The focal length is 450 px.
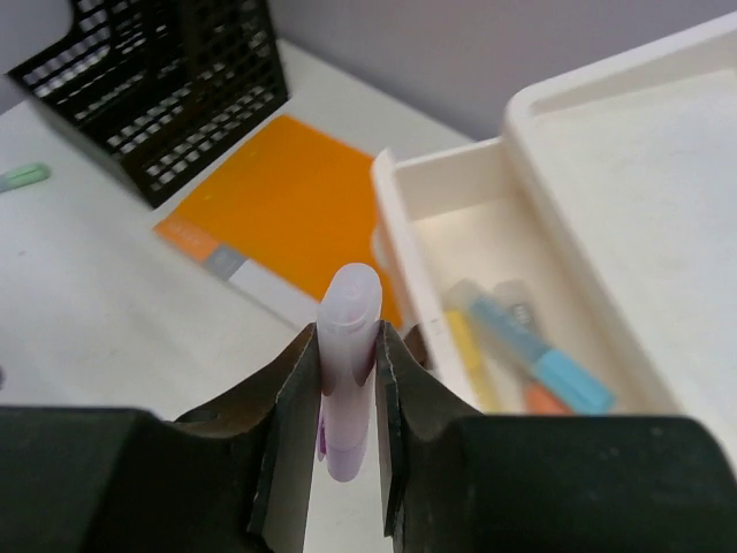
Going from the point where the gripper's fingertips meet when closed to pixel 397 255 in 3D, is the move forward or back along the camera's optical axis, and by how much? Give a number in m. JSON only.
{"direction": "forward", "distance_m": 0.138}

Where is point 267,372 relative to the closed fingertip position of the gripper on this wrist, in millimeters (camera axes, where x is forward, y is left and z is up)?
(-51, 16, -3)

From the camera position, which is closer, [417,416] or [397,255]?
[417,416]

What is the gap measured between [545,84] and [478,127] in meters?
0.315

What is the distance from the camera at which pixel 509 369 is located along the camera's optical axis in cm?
29.4

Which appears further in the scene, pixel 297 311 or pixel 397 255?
pixel 297 311

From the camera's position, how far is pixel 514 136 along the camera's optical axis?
296mm

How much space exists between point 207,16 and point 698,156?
0.499 m

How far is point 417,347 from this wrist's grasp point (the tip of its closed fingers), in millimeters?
127

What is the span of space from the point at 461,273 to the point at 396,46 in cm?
39.2

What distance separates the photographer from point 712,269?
25.8cm

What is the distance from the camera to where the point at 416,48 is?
571 mm

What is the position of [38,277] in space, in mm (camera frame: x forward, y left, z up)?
(539, 400, 8)

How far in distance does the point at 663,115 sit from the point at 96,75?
737 mm

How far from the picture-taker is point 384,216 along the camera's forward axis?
0.304 meters

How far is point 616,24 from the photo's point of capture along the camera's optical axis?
410mm

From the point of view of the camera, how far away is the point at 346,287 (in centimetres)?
12.9

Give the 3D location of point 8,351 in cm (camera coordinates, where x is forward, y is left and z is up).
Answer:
(49.4, 39.9, -7.6)

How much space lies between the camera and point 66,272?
54.2cm

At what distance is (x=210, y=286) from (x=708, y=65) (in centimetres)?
50.1

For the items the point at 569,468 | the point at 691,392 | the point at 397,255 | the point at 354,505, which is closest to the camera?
the point at 569,468

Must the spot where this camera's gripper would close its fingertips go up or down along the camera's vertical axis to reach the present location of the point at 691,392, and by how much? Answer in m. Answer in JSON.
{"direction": "down", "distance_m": 0.037}

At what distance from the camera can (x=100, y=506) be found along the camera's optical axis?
0.100 ft

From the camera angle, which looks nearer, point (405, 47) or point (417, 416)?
point (417, 416)

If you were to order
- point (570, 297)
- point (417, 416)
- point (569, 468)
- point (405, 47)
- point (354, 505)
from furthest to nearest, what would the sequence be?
1. point (405, 47)
2. point (354, 505)
3. point (570, 297)
4. point (417, 416)
5. point (569, 468)

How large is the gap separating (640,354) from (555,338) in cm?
8.7

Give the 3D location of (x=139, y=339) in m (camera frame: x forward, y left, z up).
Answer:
(0.500, 0.255, -0.062)
